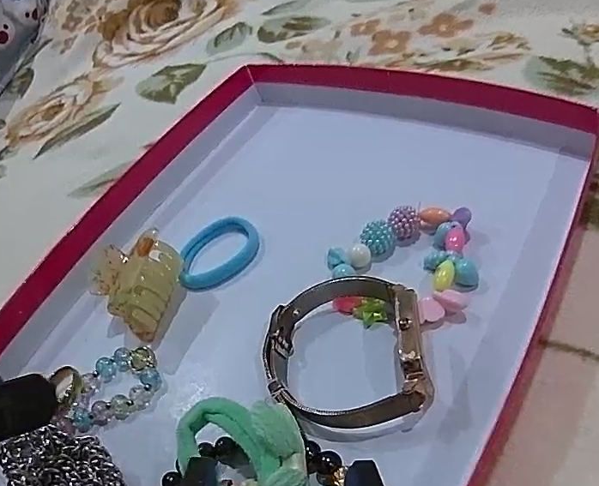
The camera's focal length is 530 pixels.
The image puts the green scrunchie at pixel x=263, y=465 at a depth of 144 mm.
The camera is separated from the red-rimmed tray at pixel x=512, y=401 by 153 mm.
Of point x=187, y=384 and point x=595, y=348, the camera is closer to point x=595, y=348.
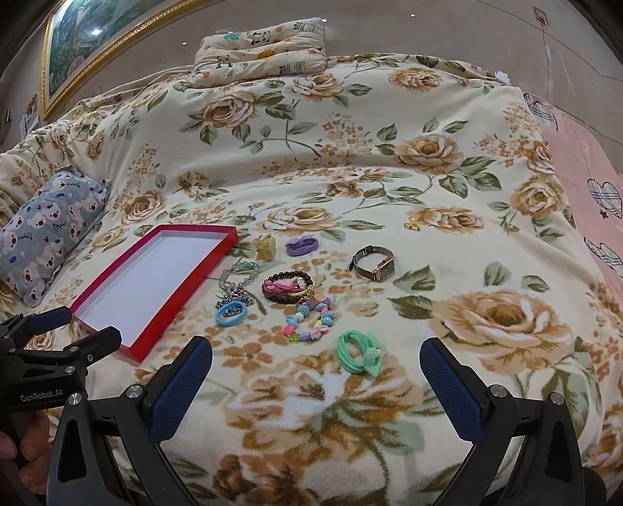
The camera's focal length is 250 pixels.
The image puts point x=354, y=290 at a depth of 294 mm.
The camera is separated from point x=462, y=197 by 506 mm.
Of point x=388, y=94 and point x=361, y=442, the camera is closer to point x=361, y=442.
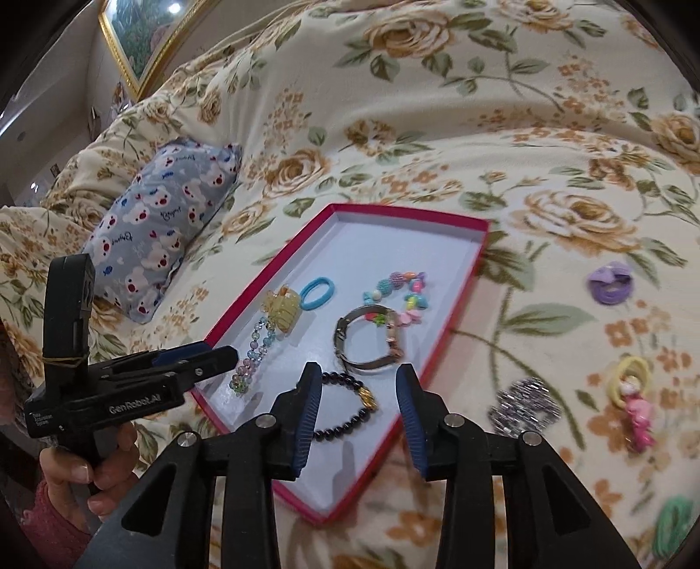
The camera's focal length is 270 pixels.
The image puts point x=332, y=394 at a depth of 203 mm.
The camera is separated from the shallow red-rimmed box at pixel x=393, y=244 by 294 mm.
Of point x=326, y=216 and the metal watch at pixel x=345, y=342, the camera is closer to the metal watch at pixel x=345, y=342.
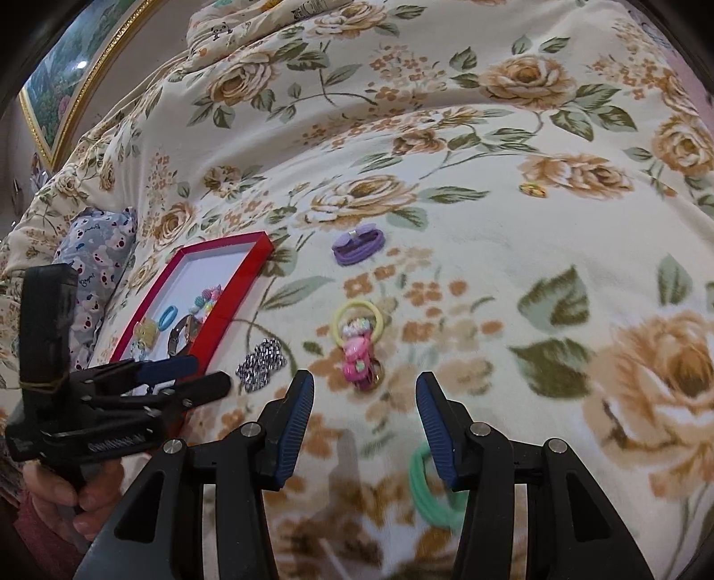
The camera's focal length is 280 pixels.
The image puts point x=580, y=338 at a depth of 129 mm.
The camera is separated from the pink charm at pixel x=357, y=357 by 172 mm.
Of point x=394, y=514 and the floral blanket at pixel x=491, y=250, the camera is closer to point x=394, y=514.
